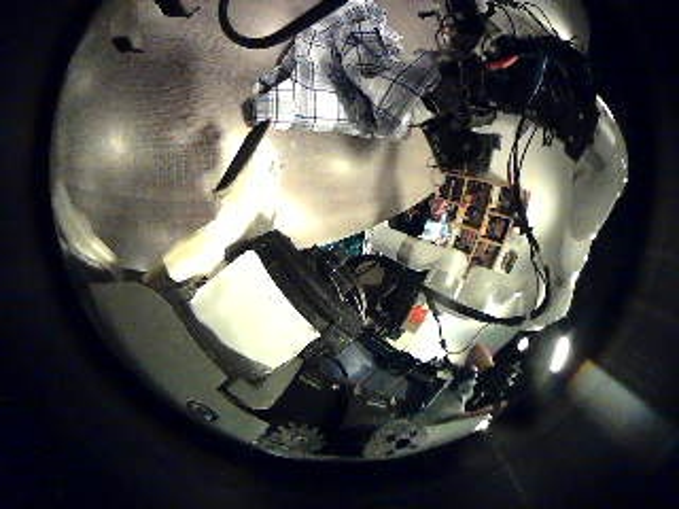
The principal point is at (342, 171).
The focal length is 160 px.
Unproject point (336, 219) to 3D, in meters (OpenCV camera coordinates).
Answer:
(-0.011, 0.089, 0.291)

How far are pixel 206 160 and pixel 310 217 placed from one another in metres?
0.17

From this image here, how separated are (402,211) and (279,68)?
487 millimetres

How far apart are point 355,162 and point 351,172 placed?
21mm

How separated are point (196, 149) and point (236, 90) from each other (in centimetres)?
7.7

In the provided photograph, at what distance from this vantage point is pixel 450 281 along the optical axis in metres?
0.29

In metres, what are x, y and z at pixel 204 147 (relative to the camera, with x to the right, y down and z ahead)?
(-0.145, -0.026, 0.135)

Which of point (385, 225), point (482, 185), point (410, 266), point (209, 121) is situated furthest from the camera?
point (482, 185)

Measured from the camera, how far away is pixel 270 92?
138 millimetres

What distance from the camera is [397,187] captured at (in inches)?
16.99

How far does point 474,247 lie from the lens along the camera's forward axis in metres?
1.64

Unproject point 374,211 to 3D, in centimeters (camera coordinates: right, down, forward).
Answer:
(7.7, 9.4, 37.3)

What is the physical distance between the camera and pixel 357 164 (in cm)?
30.1

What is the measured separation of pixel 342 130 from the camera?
0.712 ft

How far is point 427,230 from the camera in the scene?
1479 mm

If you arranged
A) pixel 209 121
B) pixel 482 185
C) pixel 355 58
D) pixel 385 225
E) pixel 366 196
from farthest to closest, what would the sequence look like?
pixel 482 185, pixel 385 225, pixel 366 196, pixel 355 58, pixel 209 121

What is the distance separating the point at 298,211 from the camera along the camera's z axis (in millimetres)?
232

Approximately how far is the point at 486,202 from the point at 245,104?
2.71 meters

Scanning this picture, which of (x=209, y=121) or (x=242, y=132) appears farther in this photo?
(x=242, y=132)

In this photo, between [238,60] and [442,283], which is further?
[442,283]

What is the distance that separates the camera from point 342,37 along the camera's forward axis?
18.6 cm

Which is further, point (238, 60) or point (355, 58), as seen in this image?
point (355, 58)

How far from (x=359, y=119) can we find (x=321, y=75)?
0.265 feet
